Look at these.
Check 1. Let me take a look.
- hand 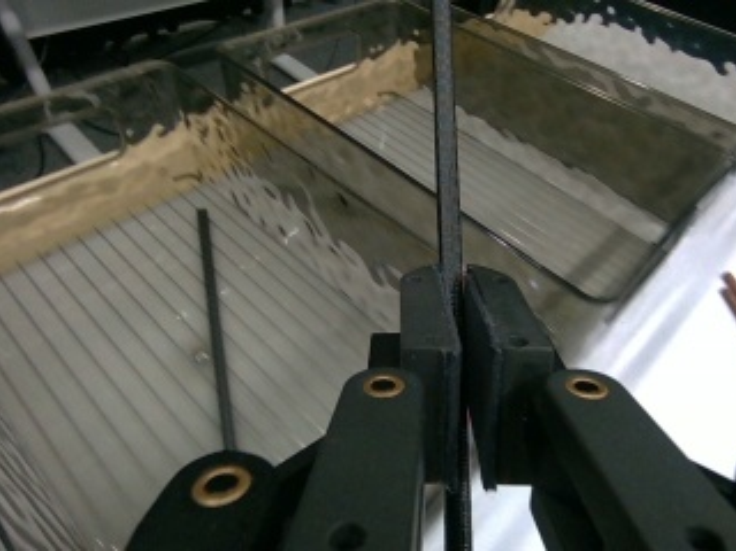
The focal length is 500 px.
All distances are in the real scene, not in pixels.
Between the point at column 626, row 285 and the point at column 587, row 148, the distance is 0.17m.
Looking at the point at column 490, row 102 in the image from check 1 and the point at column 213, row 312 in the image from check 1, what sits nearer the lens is the point at column 213, row 312 in the image from check 1.
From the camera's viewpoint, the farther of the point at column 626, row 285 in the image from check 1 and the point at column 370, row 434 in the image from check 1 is the point at column 626, row 285 in the image from check 1.
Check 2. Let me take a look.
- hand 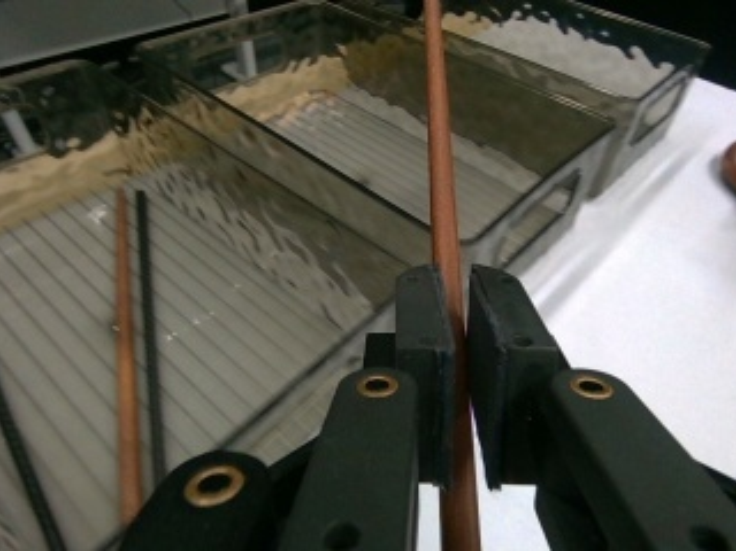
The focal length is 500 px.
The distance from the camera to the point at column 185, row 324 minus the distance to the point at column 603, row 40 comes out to -0.15m.
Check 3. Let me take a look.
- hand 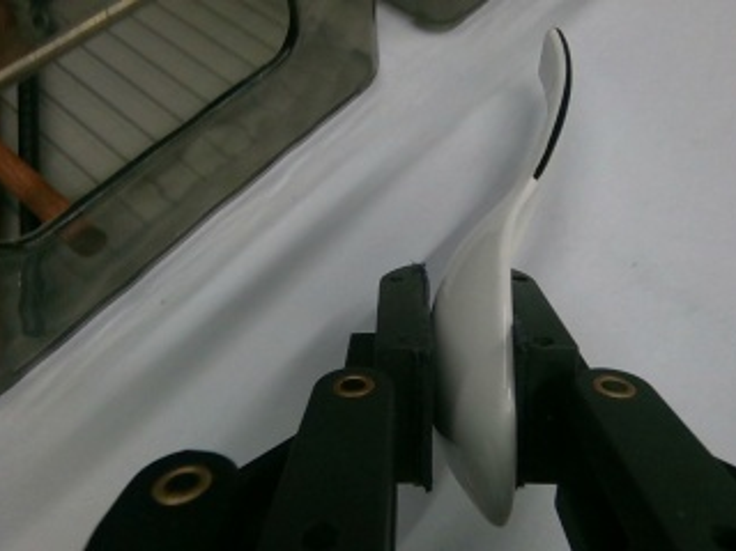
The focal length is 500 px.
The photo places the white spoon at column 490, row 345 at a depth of 0.08m.
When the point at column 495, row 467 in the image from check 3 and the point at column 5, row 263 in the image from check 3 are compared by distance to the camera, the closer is the point at column 495, row 467 in the image from check 3.
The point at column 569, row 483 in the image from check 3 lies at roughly 0.07m from the camera.
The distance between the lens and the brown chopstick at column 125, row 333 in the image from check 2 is 0.26m.
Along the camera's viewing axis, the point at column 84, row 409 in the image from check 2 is 0.23m out.
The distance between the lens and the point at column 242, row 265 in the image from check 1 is 0.28m.
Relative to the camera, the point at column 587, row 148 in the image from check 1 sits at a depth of 0.32m.
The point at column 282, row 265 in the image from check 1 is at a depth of 0.28m.
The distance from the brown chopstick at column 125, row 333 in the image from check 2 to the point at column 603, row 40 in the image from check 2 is 0.43m.
